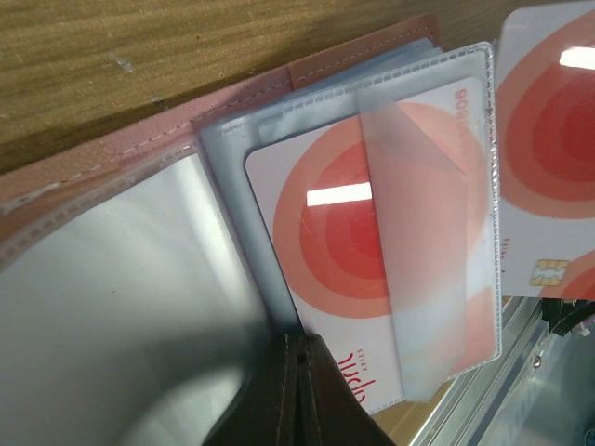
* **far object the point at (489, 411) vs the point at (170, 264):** point at (489, 411)
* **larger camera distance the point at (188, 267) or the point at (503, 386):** point at (503, 386)
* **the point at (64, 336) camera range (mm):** 64
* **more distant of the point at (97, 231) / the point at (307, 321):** point at (307, 321)
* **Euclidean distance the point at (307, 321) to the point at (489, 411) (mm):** 199
